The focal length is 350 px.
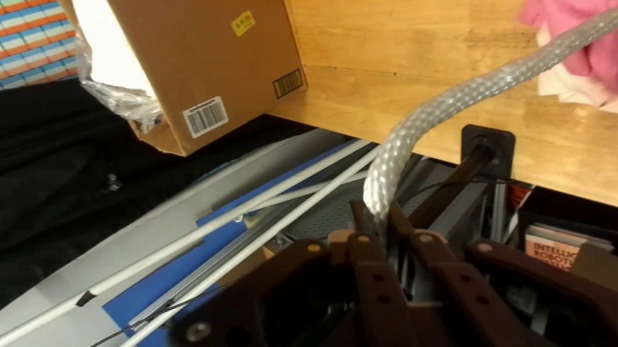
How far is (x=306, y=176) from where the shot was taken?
118.9 centimetres

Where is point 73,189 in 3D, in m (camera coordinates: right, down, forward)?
(-0.556, 0.033, 0.831)

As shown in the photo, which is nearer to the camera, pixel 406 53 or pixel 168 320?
pixel 406 53

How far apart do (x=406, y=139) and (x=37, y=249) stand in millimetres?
1005

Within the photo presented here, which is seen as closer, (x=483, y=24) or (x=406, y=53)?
(x=483, y=24)

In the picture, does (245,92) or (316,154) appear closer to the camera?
(245,92)

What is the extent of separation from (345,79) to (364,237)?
0.594 metres

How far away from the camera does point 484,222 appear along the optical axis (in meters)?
1.579

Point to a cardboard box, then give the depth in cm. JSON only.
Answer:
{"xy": [217, 58], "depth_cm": 61.6}

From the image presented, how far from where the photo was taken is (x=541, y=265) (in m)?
0.112

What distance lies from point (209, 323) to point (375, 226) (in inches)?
3.16

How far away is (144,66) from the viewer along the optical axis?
0.536 meters

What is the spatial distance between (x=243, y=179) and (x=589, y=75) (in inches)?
49.31

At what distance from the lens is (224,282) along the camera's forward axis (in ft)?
4.508

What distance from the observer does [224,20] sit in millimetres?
611

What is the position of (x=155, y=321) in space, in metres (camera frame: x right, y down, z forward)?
(-0.538, 0.506, 1.229)

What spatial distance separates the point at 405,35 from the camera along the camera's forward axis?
1.785ft

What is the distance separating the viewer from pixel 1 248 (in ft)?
2.654
